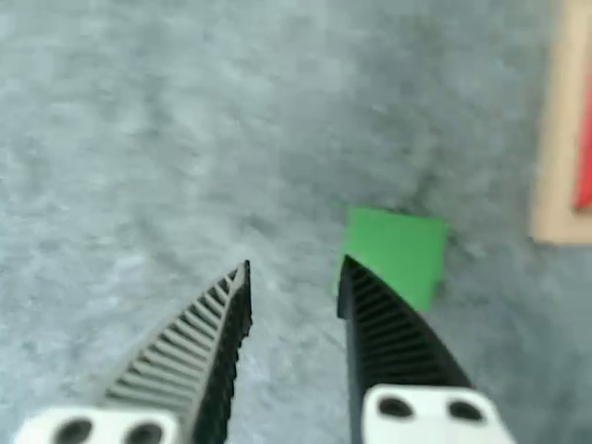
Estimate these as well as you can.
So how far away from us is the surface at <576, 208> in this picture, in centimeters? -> Maybe 14.1 cm.
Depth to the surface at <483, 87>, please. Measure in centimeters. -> I'd say 13.6 cm.
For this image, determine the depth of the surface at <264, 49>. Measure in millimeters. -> Close to 135 mm.
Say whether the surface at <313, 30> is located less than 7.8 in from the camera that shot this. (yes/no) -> yes
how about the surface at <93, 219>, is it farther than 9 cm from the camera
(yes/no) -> yes
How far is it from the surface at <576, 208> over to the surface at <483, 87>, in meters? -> 0.051 m or so.
